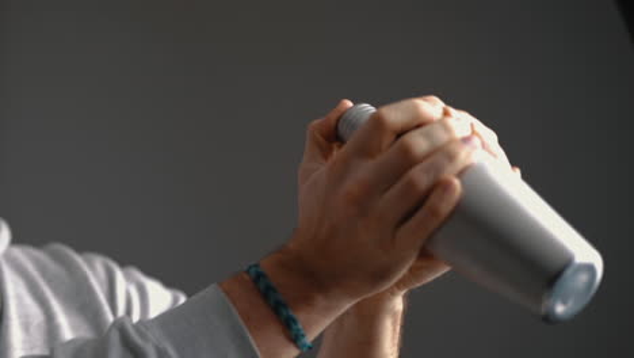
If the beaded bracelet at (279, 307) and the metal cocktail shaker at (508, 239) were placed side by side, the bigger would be the metal cocktail shaker.
